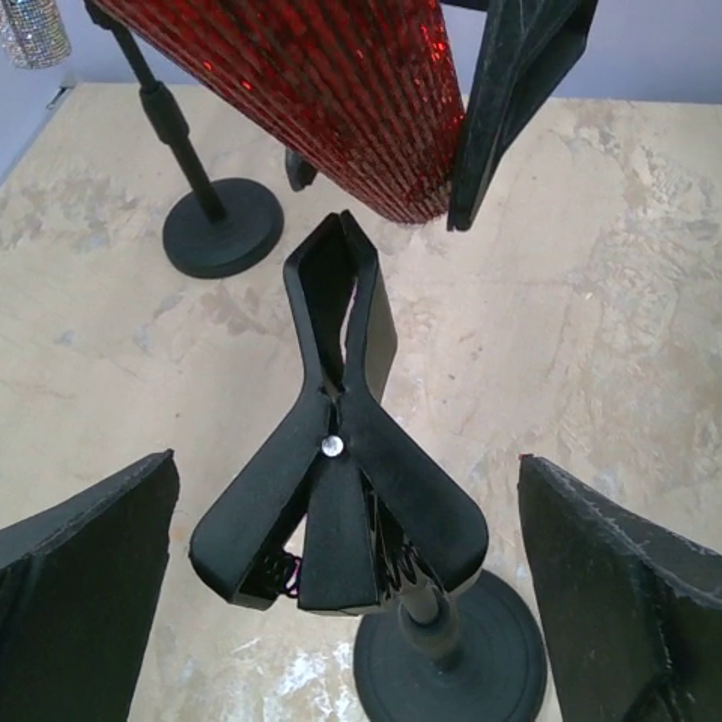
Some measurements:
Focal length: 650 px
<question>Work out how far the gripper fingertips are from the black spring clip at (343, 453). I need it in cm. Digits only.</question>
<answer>3.7</answer>
